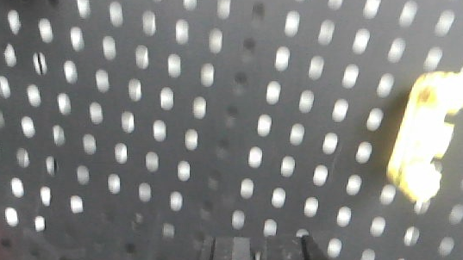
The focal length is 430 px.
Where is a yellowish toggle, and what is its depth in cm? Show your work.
Location: (426, 138)
Edges: (405, 195), (448, 71)
Apparent size = sqrt((448 - 405)^2 + (195 - 71)^2) = 131 px
Physical size: about 5.9 cm
Depth = focal length * physical size / apparent size = 430 * 5.9 / 131 = 19.4 cm
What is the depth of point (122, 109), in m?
0.21
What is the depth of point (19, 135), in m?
0.21
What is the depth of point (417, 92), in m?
0.19
